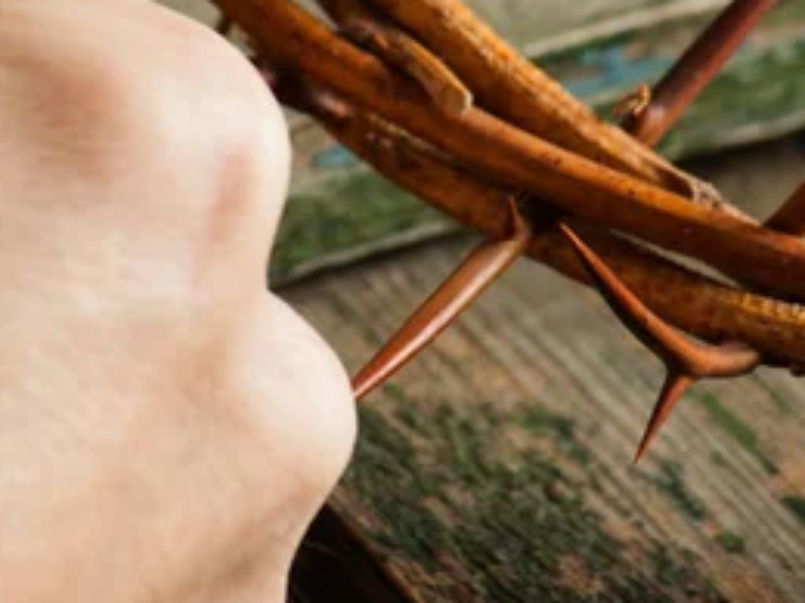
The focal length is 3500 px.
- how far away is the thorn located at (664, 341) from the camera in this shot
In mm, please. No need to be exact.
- 386 millimeters
